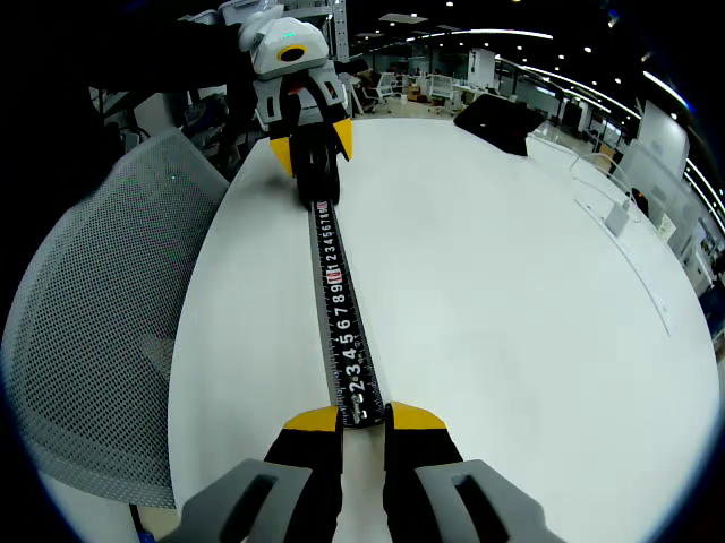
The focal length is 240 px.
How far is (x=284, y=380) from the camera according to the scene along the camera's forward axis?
0.450 ft

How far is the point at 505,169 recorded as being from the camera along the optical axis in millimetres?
332

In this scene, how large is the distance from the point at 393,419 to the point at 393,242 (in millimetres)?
154

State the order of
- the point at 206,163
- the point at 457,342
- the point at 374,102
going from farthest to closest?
the point at 374,102 > the point at 206,163 > the point at 457,342

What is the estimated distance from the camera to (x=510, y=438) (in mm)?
107

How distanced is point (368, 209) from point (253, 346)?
0.173 meters

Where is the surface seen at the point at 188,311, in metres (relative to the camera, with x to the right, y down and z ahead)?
(-0.154, 0.021, 0.169)

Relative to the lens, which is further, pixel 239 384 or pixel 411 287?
pixel 411 287

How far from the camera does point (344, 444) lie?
11.4 cm

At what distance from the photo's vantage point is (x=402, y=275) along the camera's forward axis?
18.7 cm

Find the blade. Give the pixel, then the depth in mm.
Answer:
[337,294], 162 mm

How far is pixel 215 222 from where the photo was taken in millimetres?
250

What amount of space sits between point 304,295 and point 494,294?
5.90 inches

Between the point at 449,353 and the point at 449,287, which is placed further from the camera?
the point at 449,287

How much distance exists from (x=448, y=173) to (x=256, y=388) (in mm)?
338

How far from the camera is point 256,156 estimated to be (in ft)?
1.244

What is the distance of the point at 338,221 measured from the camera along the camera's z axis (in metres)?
0.231

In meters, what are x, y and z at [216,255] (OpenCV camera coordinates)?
(-0.150, -0.033, 0.211)
